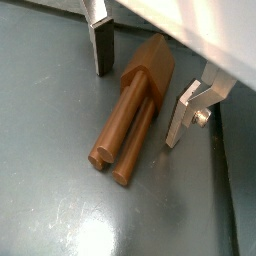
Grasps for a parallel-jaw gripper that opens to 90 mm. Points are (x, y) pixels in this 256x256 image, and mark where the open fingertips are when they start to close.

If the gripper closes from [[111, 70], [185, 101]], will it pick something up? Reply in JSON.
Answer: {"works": true}

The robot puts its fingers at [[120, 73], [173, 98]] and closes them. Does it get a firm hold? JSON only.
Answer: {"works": true}

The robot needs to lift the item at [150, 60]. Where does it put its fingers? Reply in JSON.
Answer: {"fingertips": [[104, 92], [169, 127]]}

